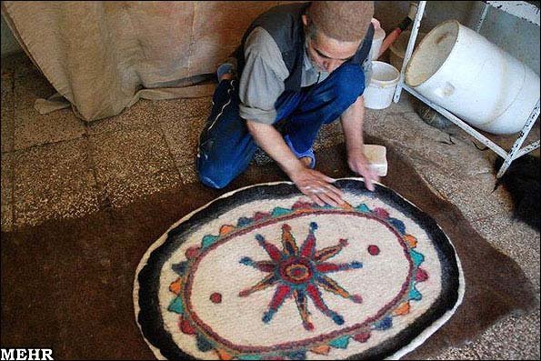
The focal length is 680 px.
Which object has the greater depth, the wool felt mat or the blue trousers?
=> the blue trousers
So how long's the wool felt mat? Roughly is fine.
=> 3ft
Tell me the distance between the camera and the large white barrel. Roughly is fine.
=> 8ft
